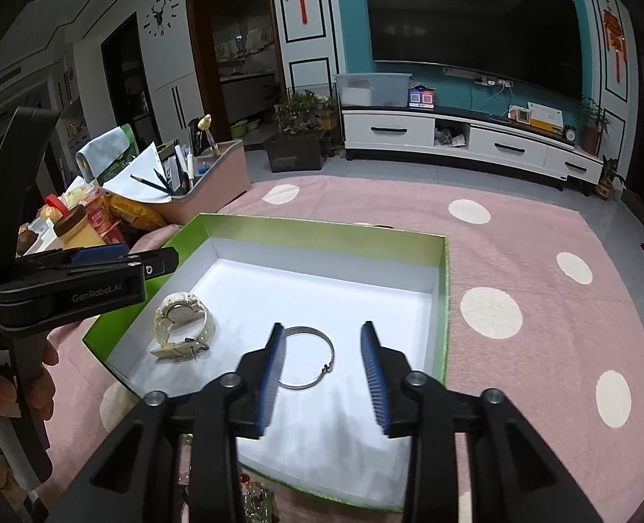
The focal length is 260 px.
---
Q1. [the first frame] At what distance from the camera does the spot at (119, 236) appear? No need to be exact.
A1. It's roughly 369 mm from the lens.

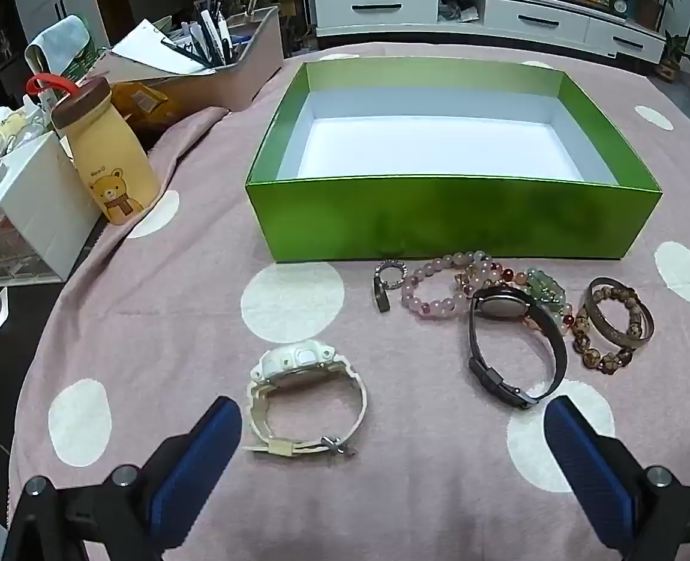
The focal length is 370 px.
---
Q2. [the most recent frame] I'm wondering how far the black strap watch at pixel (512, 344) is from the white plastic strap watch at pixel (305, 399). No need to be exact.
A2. I'd say 129 mm.

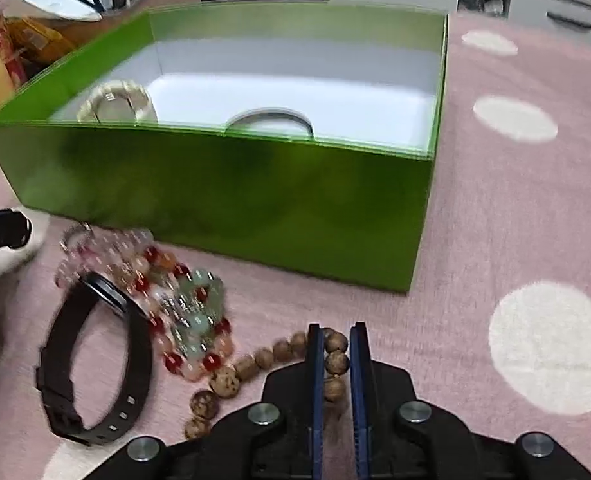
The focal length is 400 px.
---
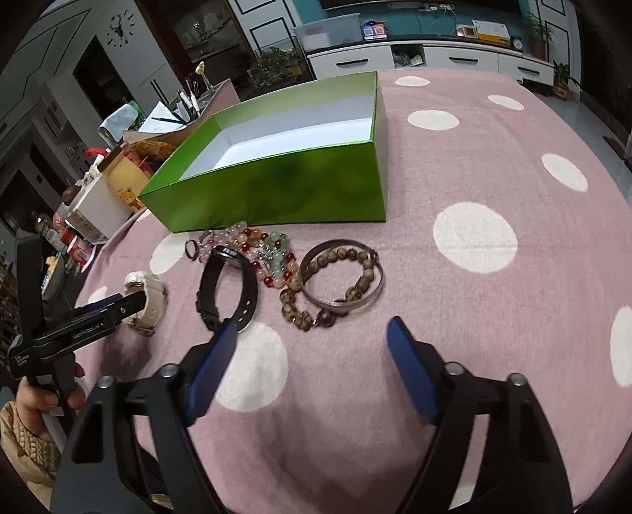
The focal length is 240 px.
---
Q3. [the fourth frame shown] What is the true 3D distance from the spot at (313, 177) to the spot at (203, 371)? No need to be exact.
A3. They're about 141 mm apart.

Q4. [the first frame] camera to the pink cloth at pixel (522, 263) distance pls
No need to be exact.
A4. Roughly 267 mm from the viewpoint.

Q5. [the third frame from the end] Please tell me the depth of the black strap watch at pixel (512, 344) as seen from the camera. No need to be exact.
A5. That's 208 mm.

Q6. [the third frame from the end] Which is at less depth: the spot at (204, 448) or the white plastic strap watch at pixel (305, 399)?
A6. It's the spot at (204, 448).

